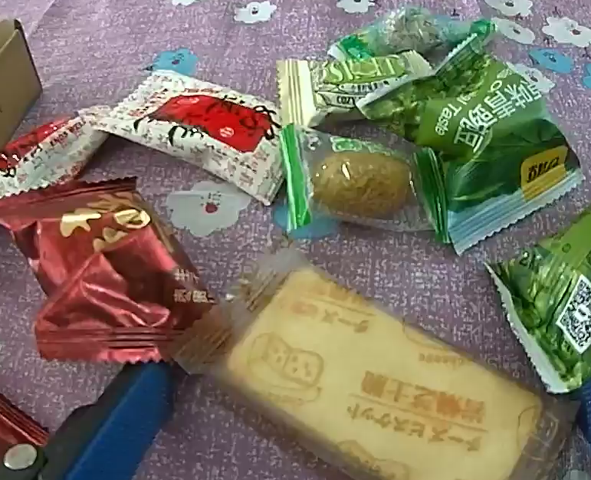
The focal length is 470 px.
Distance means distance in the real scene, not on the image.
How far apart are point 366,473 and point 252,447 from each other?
2.8cm

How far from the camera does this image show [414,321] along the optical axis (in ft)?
0.382

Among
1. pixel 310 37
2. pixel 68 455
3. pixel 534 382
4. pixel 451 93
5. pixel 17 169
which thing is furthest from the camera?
pixel 310 37

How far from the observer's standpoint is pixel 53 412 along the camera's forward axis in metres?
0.114

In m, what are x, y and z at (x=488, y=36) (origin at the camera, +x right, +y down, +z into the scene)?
(0.079, -0.086, 0.173)

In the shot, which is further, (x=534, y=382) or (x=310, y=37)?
(x=310, y=37)

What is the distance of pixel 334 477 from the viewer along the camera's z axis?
0.098 meters

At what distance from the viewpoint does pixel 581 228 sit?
0.091 m

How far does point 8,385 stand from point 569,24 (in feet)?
0.887

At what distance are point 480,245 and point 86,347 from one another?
0.107 metres

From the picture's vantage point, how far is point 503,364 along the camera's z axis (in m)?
0.106

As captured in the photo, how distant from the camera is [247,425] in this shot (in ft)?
0.353

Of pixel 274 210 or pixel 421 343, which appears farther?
pixel 274 210

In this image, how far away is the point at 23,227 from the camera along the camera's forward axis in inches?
4.44

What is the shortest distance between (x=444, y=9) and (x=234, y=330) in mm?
173

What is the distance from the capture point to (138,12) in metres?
0.228

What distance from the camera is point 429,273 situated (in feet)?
0.405

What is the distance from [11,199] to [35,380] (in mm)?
52

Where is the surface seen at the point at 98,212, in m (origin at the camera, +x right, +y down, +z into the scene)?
(-0.050, -0.006, 0.112)

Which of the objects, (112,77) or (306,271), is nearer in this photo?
(306,271)

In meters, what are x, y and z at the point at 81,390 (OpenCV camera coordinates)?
(-0.060, 0.041, 0.117)

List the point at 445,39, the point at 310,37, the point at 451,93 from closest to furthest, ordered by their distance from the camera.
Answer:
the point at 451,93
the point at 445,39
the point at 310,37

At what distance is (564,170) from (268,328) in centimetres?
9.9
